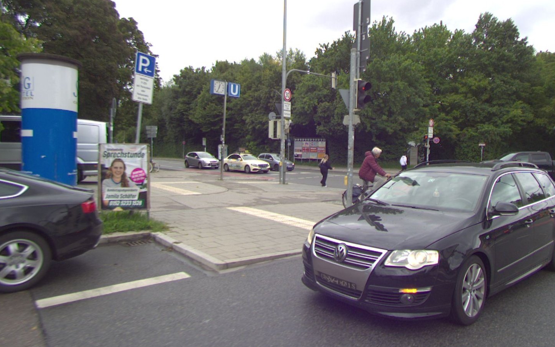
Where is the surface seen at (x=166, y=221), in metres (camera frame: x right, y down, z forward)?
(-2.27, 0.95, 7.94)

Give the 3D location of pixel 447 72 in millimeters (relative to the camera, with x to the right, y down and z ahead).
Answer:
(19943, -11356, 43931)

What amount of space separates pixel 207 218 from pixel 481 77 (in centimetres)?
3830

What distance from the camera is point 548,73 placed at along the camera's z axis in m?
44.4

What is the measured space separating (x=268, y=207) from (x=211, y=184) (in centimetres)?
648

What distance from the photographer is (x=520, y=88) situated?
37250 mm

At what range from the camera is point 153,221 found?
7.48 metres

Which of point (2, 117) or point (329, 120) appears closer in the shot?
point (2, 117)

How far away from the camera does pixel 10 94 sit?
1233 cm

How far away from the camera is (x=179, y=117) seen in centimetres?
6002

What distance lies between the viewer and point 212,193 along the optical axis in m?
13.1

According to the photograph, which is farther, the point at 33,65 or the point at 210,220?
the point at 33,65

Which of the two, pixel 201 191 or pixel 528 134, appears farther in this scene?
pixel 528 134

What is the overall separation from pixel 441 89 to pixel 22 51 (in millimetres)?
40391

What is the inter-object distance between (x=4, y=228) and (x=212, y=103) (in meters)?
49.6

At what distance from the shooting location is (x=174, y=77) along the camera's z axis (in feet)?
210

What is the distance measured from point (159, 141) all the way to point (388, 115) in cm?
4659

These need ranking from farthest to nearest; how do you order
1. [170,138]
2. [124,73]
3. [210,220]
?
[170,138]
[124,73]
[210,220]

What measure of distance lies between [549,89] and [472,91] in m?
9.20

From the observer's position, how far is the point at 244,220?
854 centimetres

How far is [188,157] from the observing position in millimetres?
35717

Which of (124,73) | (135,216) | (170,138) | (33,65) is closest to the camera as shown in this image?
(135,216)

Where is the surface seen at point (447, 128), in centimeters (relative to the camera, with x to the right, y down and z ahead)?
(1662, -423, 3668)
